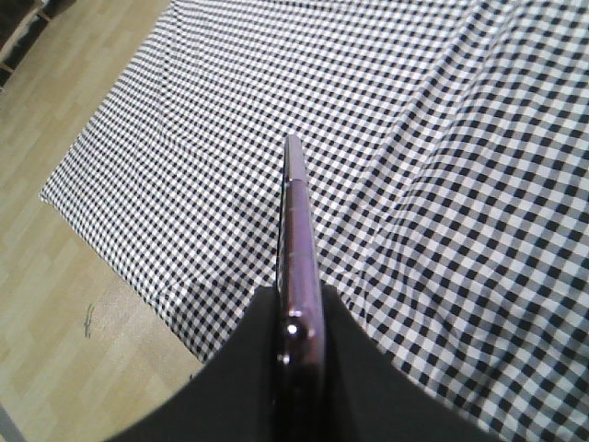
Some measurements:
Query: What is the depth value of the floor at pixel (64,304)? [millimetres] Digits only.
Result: 1815
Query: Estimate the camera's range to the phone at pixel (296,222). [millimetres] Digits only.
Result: 136
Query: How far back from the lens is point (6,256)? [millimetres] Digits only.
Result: 2227
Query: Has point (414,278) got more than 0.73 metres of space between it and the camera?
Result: no
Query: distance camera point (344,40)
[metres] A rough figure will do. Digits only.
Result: 0.82
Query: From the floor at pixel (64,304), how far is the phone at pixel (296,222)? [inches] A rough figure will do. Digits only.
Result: 77
